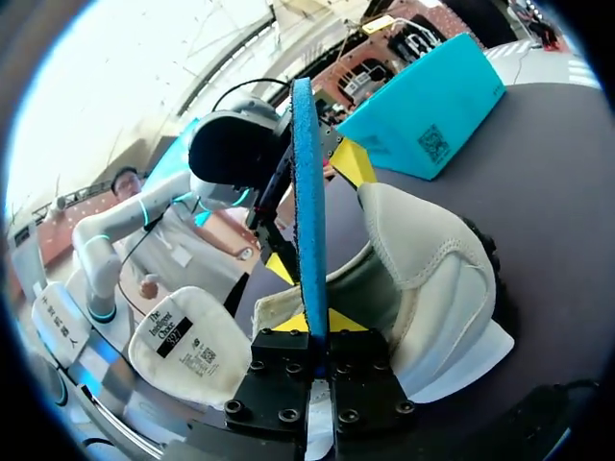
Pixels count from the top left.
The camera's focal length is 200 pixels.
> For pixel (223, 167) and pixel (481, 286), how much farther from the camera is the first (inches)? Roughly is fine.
My estimate is 4 inches.
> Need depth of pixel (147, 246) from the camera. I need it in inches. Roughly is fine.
Depth: 29 inches.
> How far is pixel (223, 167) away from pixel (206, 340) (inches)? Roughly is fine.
About 6 inches apart.
